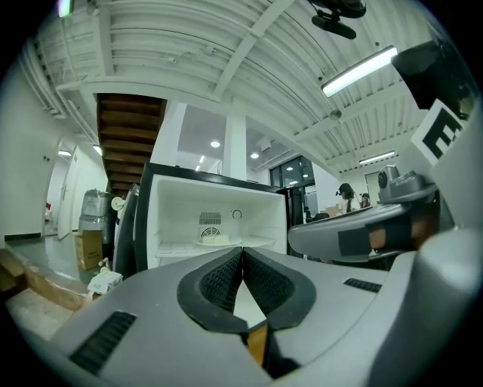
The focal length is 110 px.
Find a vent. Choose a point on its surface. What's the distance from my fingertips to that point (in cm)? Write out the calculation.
Where the fingertips would meet: pixel (249, 244), depth ≈ 11.0 cm
Vent: pixel (207, 218), depth ≈ 45.3 cm
Forward = object depth − fingertip depth = 45.3 − 11.0 = 34.3 cm
Right of the fingertips ≈ -15.0 cm
Down from the fingertips ≈ 5.3 cm
Straight-line distance = √(forward² + right² + down²) = √(34.3² + (-15.0)² + 5.3²) = 37.8 cm
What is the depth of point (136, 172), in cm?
203.4
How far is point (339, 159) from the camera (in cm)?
327.0
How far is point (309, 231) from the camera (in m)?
0.098
